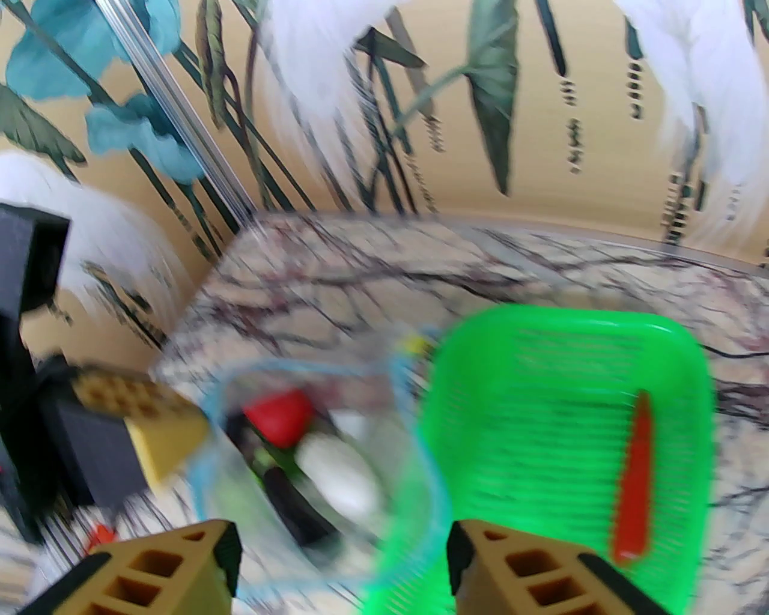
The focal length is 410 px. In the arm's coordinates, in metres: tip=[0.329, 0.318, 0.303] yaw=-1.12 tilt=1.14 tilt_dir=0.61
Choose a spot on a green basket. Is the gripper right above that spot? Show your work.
Green basket: pixel (527, 417)
Going straight down, the gripper lands at: (457, 544)
Gap right in the picture: about 0.084 m
Gap up in the picture: about 0.118 m
Picture right, in the arm's axes = (cos(yaw), sin(yaw)) = (cos(-1.12), sin(-1.12)) = (0.436, -0.900)
Picture up, in the arm's axes = (-sin(yaw), cos(yaw)) = (0.900, 0.436)
Move = gap right * picture right + gap up * picture up = 0.084 * (0.436, -0.900) + 0.118 * (0.900, 0.436) = (0.143, -0.024) m
Target = tip + move = (0.329, 0.318) + (0.143, -0.024) = (0.472, 0.294) m
Distance to move = sqrt(0.143^2 + (-0.024)^2) = 0.145 m
Lined up (within 0.02 m)? 0.145 >= 0.02, so no
